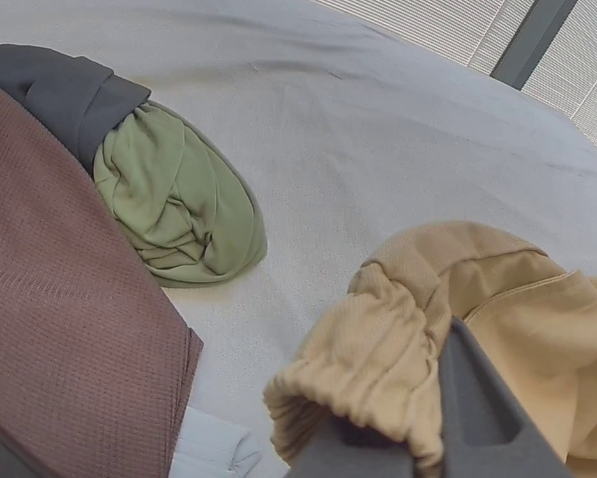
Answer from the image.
Let me know the depth of the spot at pixel column 525, row 107. (in mm) 867 millimetres.
How do the spot at pixel column 160, row 1 and the spot at pixel column 497, row 36 compare, which is closer to the camera? The spot at pixel column 160, row 1.
For this image, determine the depth of the spot at pixel column 467, row 168. (in mm) 419 millimetres.
Give me the depth of the spot at pixel column 539, row 53. (in mm) 951 millimetres.
Depth estimate for the spot at pixel column 265, row 436, please. (in mm) 173 millimetres.
Distance between the spot at pixel column 497, row 36 and the spot at pixel column 467, row 168 please
(in mm) 1112 millimetres.
